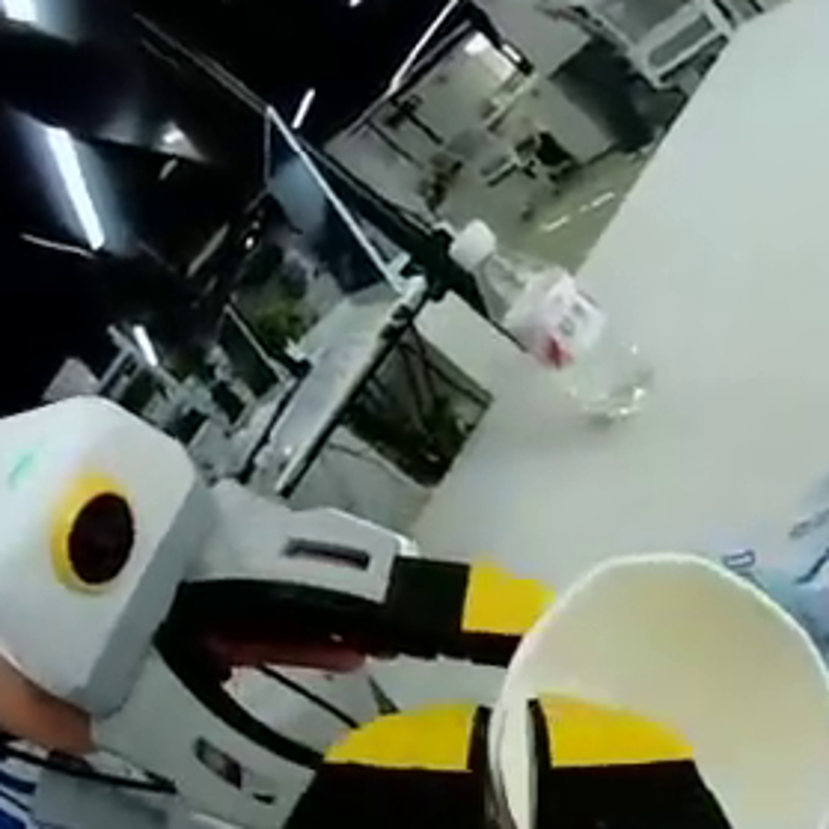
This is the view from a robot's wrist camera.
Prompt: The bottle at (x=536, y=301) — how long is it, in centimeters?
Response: 17.6 cm

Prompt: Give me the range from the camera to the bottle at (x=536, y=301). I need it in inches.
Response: 16.2 in

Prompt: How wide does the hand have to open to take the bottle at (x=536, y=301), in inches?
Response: 2.2 in

